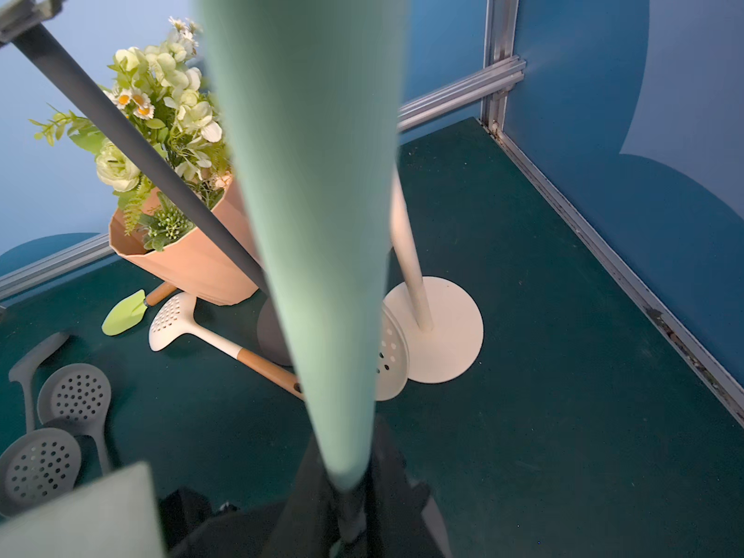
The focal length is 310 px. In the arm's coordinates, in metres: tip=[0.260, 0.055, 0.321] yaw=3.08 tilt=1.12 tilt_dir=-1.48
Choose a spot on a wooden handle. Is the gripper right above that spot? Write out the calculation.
Wooden handle: pixel (270, 370)
Spot straight below the gripper: (426, 490)
Gap right in the picture ≈ -0.189 m
Gap up in the picture ≈ 0.127 m
Picture right, in the arm's axes = (cos(yaw), sin(yaw)) = (cos(3.08), sin(3.08)) = (-0.998, 0.062)
Picture up, in the arm's axes = (-sin(yaw), cos(yaw)) = (-0.062, -0.998)
Move = gap right × picture right + gap up × picture up = -0.189 × (-0.998, 0.062) + 0.127 × (-0.062, -0.998) = (0.181, -0.138) m
New position = tip + move = (0.260, 0.055) + (0.181, -0.138) = (0.441, -0.083) m
Length of the move = √(0.181² + (-0.138)²) = 0.228 m
Lined up (within 0.02 m)? 0.228 ≥ 0.02, so no
